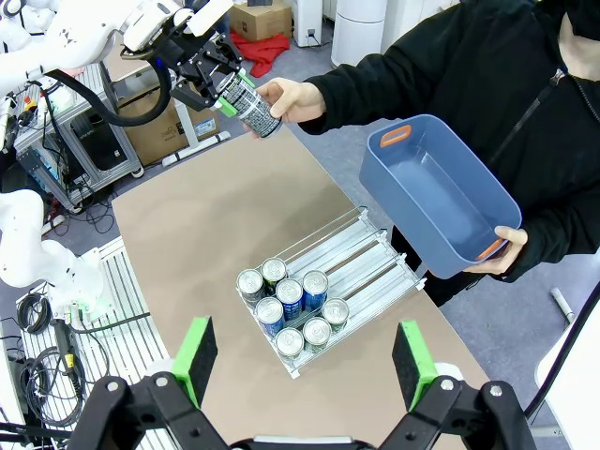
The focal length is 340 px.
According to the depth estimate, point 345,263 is 81 centimetres from the camera.
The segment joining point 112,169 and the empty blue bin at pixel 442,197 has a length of 192 centimetres.
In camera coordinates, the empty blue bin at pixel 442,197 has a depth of 63 centimetres.
